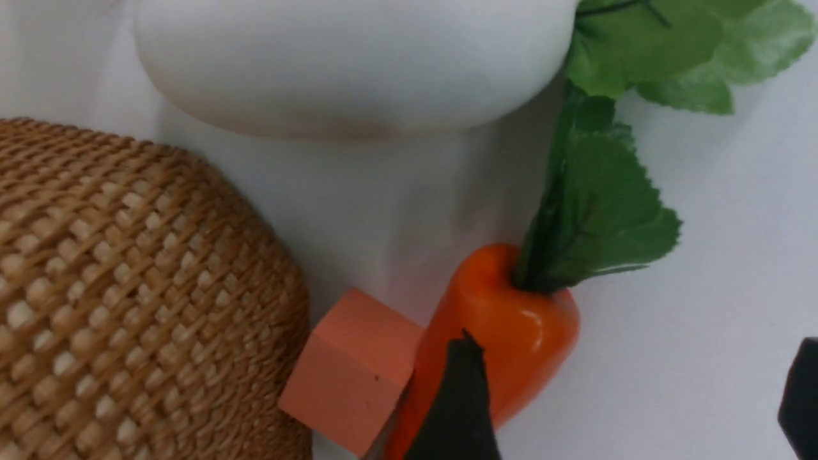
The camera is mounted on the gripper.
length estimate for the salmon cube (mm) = 45
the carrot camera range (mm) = 152
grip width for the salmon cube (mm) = 32
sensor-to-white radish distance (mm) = 141
